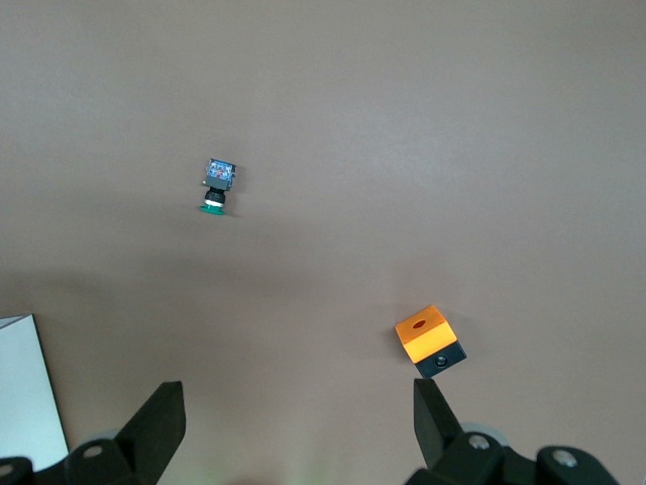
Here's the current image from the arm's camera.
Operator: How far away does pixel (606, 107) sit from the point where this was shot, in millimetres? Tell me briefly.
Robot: The camera is separated from pixel (606, 107) by 573 millimetres.
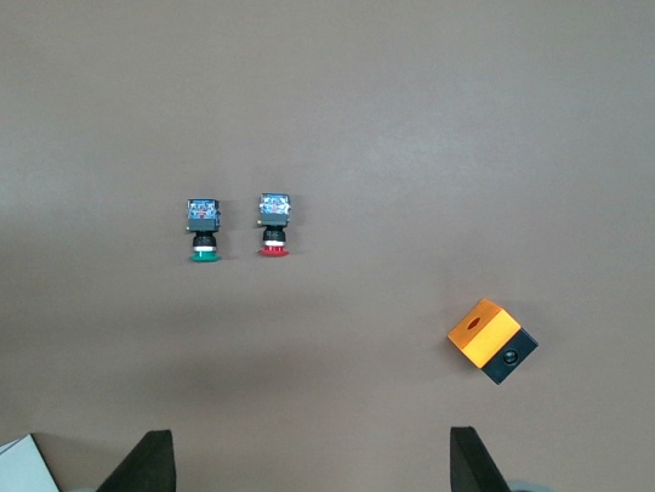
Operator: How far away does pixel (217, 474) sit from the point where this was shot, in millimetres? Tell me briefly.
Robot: The camera is separated from pixel (217, 474) by 654 millimetres.
